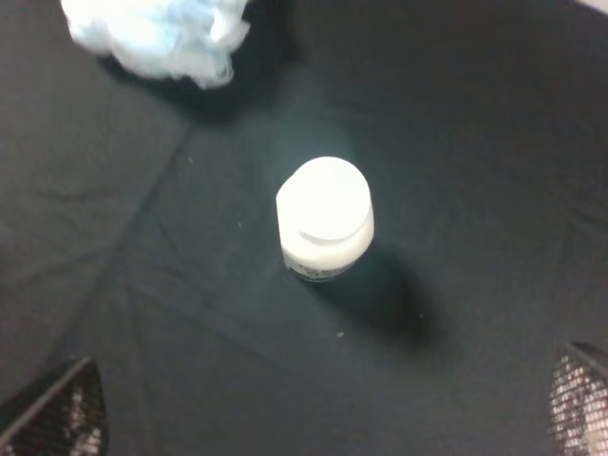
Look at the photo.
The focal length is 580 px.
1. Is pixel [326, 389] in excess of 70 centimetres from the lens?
no
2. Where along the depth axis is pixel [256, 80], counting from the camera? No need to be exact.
~44 centimetres
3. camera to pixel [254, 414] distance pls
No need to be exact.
~39 centimetres
